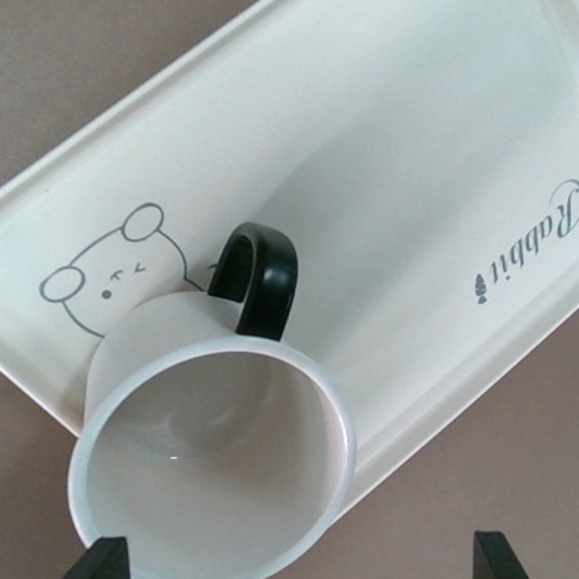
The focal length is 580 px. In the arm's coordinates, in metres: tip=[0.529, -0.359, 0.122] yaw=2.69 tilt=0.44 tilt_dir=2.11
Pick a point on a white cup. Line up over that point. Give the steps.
White cup: at (217, 441)
Where the gripper would land: (223, 381)
Offset right in the image ≈ -0.005 m
Offset up in the image ≈ -0.030 m
Image right, in the arm's axes = (cos(yaw), sin(yaw)) = (cos(2.69), sin(2.69)) = (-0.900, 0.436)
Image up, in the arm's axes = (-sin(yaw), cos(yaw)) = (-0.436, -0.900)
Move = offset right · image right + offset up · image up = -0.005 · (-0.900, 0.436) + (-0.030) · (-0.436, -0.900) = (0.018, 0.025) m
New position = tip + move = (0.529, -0.359) + (0.018, 0.025) = (0.547, -0.334) m
Length of the move = √(0.018² + 0.025²) = 0.031 m
Lined up before moving (within 0.02 m)? 0.031 ≥ 0.02, so no
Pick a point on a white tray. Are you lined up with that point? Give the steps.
White tray: at (457, 140)
Where the gripper would land: (223, 381)
Offset right in the image ≈ 0.125 m
Offset up in the image ≈ 0.107 m
Image right, in the arm's axes = (cos(yaw), sin(yaw)) = (cos(2.69), sin(2.69)) = (-0.900, 0.436)
Image up, in the arm's axes = (-sin(yaw), cos(yaw)) = (-0.436, -0.900)
Move = offset right · image right + offset up · image up = 0.125 · (-0.900, 0.436) + 0.107 · (-0.436, -0.900) = (-0.159, -0.042) m
New position = tip + move = (0.529, -0.359) + (-0.159, -0.042) = (0.370, -0.401) m
Length of the move = √((-0.159)² + (-0.042)²) = 0.164 m
Lined up (within 0.02 m)? 0.164 ≥ 0.02, so no
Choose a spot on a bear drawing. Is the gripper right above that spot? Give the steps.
Bear drawing: at (109, 272)
Where the gripper would land: (223, 381)
Offset right in the image ≈ -0.043 m
Offset up in the image ≈ 0.057 m
Image right, in the arm's axes = (cos(yaw), sin(yaw)) = (cos(2.69), sin(2.69)) = (-0.900, 0.436)
Image up, in the arm's axes = (-sin(yaw), cos(yaw)) = (-0.436, -0.900)
Move = offset right · image right + offset up · image up = -0.043 · (-0.900, 0.436) + 0.057 · (-0.436, -0.900) = (0.014, -0.070) m
New position = tip + move = (0.529, -0.359) + (0.014, -0.070) = (0.543, -0.429) m
Length of the move = √(0.014² + (-0.070)²) = 0.071 m
Lined up (within 0.02 m)? 0.071 ≥ 0.02, so no
